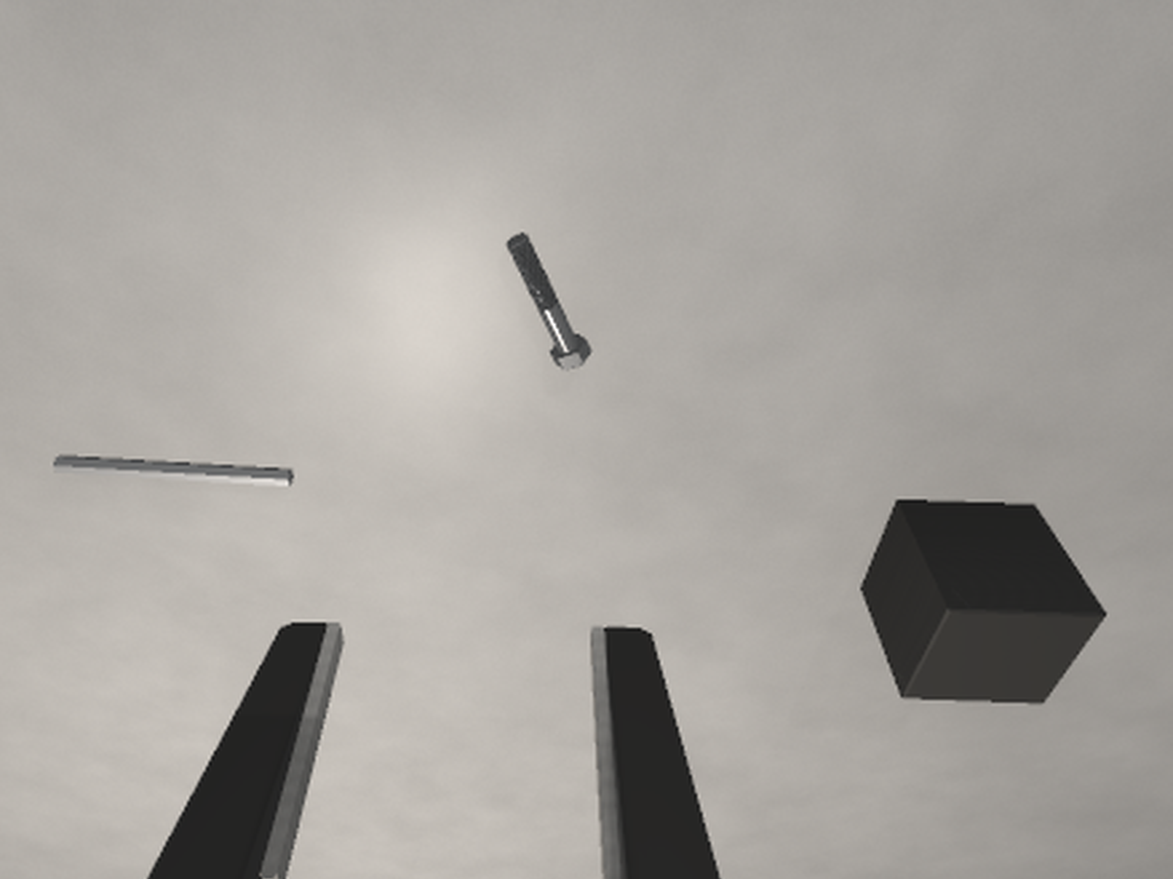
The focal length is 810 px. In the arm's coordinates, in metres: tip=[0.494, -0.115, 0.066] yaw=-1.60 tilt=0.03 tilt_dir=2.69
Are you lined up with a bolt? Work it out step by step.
Bolt: at (549, 305)
Going straight down, the gripper lands at: (507, 252)
Gap right in the image ≈ 0.010 m
Gap up in the image ≈ -0.012 m
Image right, in the arm's axes = (cos(yaw), sin(yaw)) = (cos(-1.60), sin(-1.60)) = (-0.029, -1.000)
Image up, in the arm's axes = (-sin(yaw), cos(yaw)) = (1.000, -0.029)
Move = gap right * image right + gap up * image up = 0.010 * (-0.029, -1.000) + (-0.012) * (1.000, -0.029) = (-0.012, -0.010) m
Goal = tip + move = (0.494, -0.115) + (-0.012, -0.010) = (0.482, -0.125) m
Distance to move = sqrt((-0.012)^2 + (-0.010)^2) = 0.016 m
Lined up (within 0.02 m)? 0.016 < 0.02, so yes
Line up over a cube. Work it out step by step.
Cube: at (976, 602)
Going straight down, the gripper lands at: (507, 252)
Gap right in the image ≈ 0.128 m
Gap up in the image ≈ -0.083 m
Image right, in the arm's axes = (cos(yaw), sin(yaw)) = (cos(-1.60), sin(-1.60)) = (-0.029, -1.000)
Image up, in the arm's axes = (-sin(yaw), cos(yaw)) = (1.000, -0.029)
Move = gap right * image right + gap up * image up = 0.128 * (-0.029, -1.000) + (-0.083) * (1.000, -0.029) = (-0.087, -0.126) m
Goal = tip + move = (0.494, -0.115) + (-0.087, -0.126) = (0.407, -0.241) m
Distance to move = sqrt((-0.087)^2 + (-0.126)^2) = 0.153 m
Already lined up (within 0.02 m)? 0.153 >= 0.02, so no
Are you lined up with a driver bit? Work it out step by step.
Driver bit: at (175, 471)
Going straight down, the gripper lands at: (507, 252)
Gap right in the image ≈ -0.104 m
Gap up in the image ≈ -0.075 m
Image right, in the arm's axes = (cos(yaw), sin(yaw)) = (cos(-1.60), sin(-1.60)) = (-0.029, -1.000)
Image up, in the arm's axes = (-sin(yaw), cos(yaw)) = (1.000, -0.029)
Move = gap right * image right + gap up * image up = -0.104 * (-0.029, -1.000) + (-0.075) * (1.000, -0.029) = (-0.072, 0.106) m
Goal = tip + move = (0.494, -0.115) + (-0.072, 0.106) = (0.422, -0.009) m
Distance to move = sqrt((-0.072)^2 + 0.106^2) = 0.128 m
Lined up (within 0.02 m)? 0.128 >= 0.02, so no
